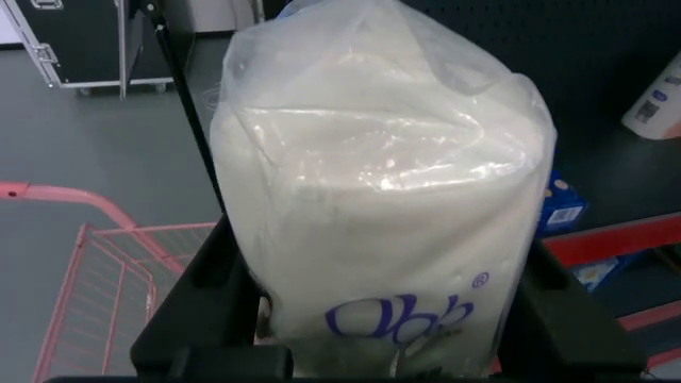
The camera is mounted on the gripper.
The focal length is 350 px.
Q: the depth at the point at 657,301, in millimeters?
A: About 818 millimeters.
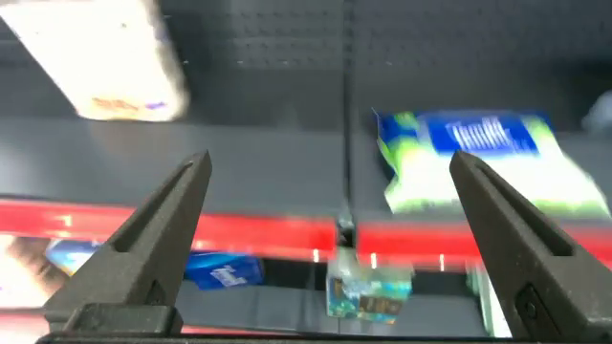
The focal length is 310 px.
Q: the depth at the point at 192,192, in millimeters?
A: About 107 millimeters.
